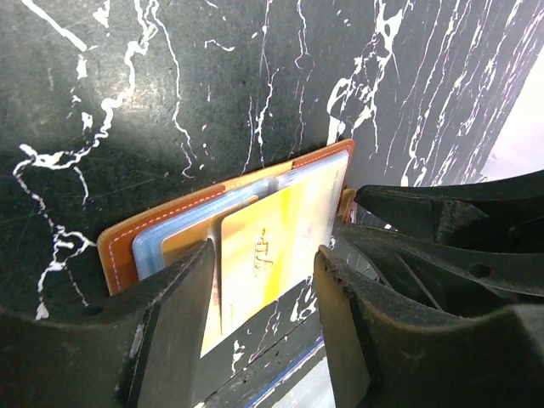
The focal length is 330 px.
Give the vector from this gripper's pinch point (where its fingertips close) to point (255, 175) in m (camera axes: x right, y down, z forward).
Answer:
(-0.003, -0.034, 0.010)

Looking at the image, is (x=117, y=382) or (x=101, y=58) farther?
(x=101, y=58)

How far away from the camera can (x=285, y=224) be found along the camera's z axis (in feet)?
0.601

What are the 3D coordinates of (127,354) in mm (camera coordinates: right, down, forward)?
(-26, 27, 61)

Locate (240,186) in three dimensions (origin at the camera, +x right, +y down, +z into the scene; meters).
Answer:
(-0.011, -0.009, 0.154)

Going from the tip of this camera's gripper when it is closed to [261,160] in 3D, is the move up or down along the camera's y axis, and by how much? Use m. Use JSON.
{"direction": "up", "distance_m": 0.041}

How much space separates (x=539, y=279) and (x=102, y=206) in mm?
181

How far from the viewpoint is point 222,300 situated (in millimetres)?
172

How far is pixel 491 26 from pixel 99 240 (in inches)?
14.72

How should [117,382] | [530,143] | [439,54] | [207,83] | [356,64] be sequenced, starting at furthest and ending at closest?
1. [530,143]
2. [439,54]
3. [356,64]
4. [207,83]
5. [117,382]

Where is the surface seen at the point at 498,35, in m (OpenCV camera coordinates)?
(0.234, -0.172, 0.330)

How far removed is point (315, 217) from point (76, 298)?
134 mm

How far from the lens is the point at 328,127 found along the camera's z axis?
19.0cm

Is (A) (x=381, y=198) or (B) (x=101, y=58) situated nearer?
(B) (x=101, y=58)

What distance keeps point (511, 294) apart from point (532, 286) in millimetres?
19

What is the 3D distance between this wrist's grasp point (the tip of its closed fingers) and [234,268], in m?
0.025

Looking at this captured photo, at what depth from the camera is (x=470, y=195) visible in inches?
7.64

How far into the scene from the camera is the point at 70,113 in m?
0.094

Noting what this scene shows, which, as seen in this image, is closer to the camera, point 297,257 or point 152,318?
point 152,318

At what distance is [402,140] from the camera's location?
278mm

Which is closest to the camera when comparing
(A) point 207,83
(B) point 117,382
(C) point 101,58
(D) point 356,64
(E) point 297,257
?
(B) point 117,382

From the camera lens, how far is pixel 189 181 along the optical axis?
0.136 m

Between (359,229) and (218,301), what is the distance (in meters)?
0.095

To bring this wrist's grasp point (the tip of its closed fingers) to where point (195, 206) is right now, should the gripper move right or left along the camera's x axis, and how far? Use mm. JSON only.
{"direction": "left", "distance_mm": 27}

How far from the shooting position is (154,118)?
4.45 inches

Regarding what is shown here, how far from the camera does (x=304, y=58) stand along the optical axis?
0.151 metres

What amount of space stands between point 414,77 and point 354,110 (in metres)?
0.075
